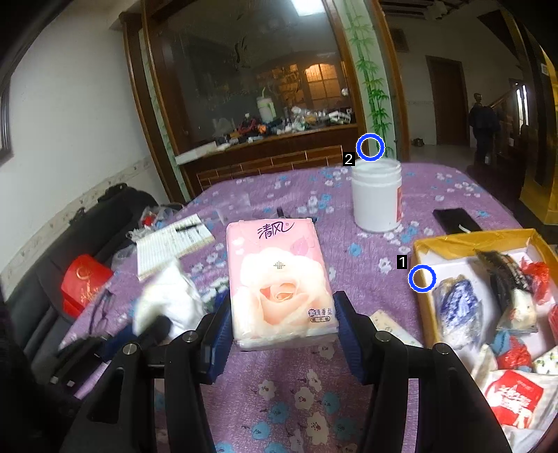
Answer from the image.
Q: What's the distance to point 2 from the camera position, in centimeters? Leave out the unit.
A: 116.1
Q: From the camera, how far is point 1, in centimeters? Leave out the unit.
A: 17.6
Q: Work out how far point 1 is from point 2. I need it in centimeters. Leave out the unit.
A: 122.2
